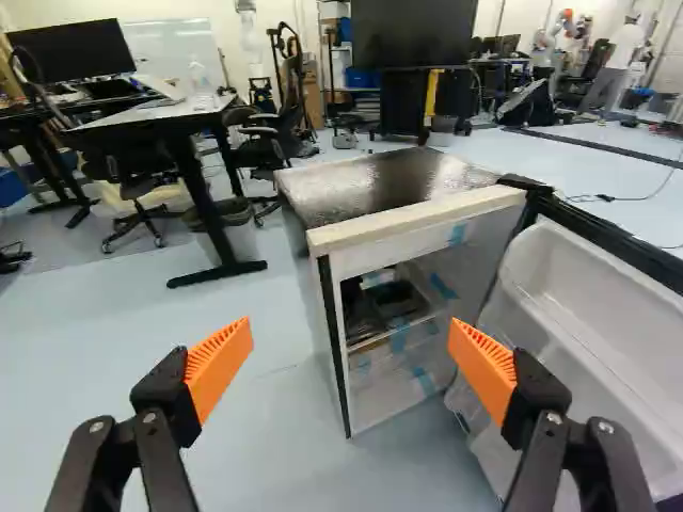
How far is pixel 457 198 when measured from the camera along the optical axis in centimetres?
47.1

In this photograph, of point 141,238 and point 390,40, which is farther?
point 390,40

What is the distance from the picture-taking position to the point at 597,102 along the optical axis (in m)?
5.299

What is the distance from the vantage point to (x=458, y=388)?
2.678ft

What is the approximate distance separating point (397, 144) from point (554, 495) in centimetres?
428.2

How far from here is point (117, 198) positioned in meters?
2.261

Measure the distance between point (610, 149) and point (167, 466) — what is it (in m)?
5.010

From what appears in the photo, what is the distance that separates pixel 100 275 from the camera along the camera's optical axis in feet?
5.321

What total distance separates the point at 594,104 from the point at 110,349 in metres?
8.575

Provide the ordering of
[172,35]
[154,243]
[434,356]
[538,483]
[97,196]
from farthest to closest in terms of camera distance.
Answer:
1. [172,35]
2. [97,196]
3. [154,243]
4. [434,356]
5. [538,483]

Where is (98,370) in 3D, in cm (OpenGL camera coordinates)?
(-111.8, -45.7, -109.3)

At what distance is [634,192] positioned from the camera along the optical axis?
2.303 metres

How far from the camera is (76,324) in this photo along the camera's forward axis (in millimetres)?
1307

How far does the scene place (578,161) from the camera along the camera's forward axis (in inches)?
118.99

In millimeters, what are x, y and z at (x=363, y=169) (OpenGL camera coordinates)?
(27, 241, -625)

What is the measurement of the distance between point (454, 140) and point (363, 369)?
425.3 centimetres

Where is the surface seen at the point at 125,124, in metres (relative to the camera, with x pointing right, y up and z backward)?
(-0.701, 0.441, -0.766)

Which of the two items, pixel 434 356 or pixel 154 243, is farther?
pixel 154 243

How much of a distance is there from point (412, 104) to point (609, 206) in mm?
2769

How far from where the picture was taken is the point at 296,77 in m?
1.620

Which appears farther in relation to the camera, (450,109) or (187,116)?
(450,109)

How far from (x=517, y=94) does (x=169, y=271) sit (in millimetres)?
5638

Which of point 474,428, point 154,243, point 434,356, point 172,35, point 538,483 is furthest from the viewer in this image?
point 172,35
